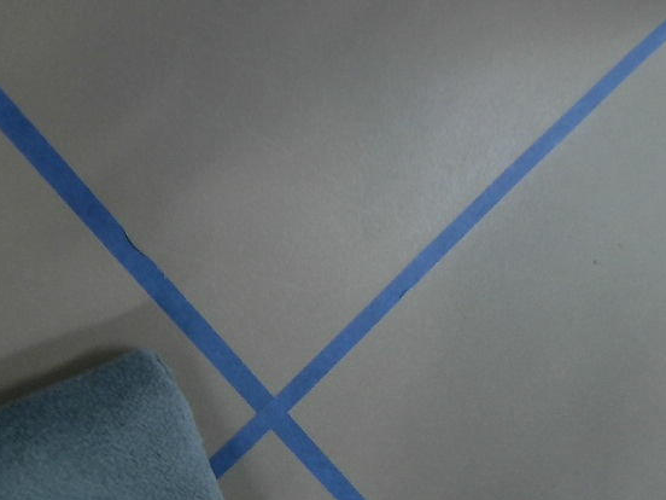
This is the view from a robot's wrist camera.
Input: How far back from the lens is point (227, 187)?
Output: Approx. 23.9 cm.
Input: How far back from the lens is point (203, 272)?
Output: Approx. 23.7 cm.
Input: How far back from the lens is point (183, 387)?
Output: Approx. 23.7 cm.
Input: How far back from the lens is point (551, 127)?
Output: Approx. 30.2 cm.
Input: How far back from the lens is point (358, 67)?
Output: Approx. 25.9 cm.
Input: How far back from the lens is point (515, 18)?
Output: Approx. 29.0 cm.
